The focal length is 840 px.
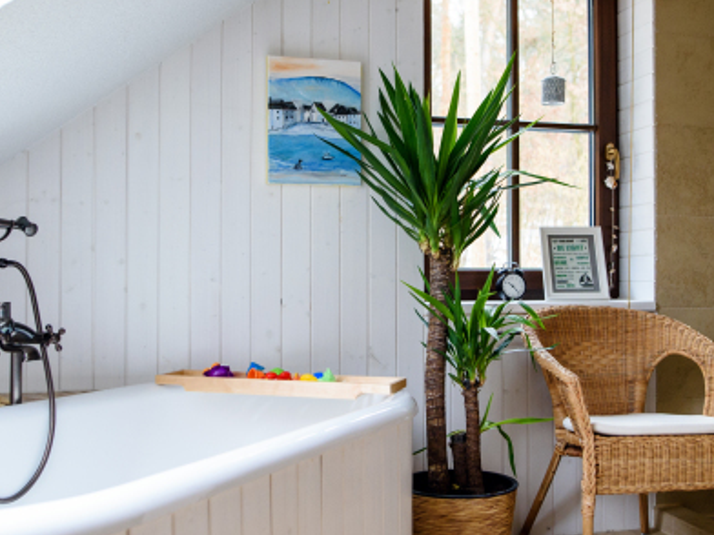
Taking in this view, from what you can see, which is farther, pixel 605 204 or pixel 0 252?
pixel 605 204

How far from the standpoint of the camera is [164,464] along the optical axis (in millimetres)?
2390

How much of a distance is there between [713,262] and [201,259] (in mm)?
1880

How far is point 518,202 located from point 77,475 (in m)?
1.81

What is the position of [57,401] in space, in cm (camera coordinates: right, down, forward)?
(-81, 36, 234)

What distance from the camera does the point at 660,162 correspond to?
304 centimetres

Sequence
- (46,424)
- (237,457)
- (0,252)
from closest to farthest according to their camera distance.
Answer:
(237,457) → (46,424) → (0,252)

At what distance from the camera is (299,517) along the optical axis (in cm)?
167

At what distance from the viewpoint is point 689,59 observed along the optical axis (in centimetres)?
308

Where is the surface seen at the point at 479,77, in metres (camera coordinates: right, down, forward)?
(0.47, -0.73, 3.16)

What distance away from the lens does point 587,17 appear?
3.26 m

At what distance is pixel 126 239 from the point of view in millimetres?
2718

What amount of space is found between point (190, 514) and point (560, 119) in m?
2.37

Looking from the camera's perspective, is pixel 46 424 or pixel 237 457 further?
pixel 46 424

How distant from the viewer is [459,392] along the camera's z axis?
117 inches

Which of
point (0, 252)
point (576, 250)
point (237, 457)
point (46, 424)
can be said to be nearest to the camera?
point (237, 457)

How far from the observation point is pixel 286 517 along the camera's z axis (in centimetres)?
163

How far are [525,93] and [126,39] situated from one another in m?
1.56

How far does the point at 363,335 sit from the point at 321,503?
117 centimetres

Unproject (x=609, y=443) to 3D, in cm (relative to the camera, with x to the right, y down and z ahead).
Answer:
(74, 51, 240)

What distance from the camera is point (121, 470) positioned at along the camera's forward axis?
2.33 metres

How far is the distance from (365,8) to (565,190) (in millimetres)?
1043

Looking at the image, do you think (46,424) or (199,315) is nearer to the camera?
(46,424)
